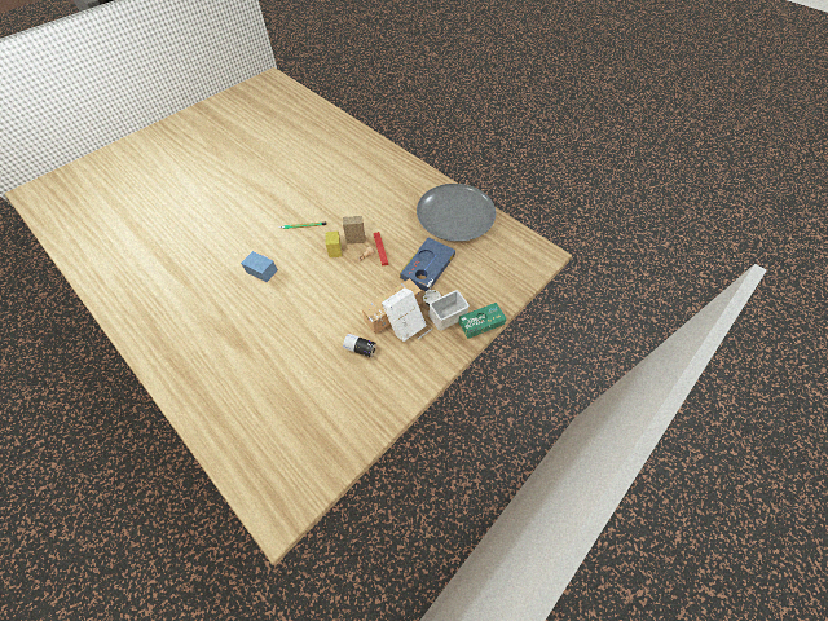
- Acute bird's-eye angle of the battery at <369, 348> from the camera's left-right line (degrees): 20 degrees
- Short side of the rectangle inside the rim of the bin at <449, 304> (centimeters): 4 centimetres
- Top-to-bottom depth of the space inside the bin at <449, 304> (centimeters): 4 centimetres
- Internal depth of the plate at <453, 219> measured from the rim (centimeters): 2 centimetres
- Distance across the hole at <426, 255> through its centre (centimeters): 4 centimetres
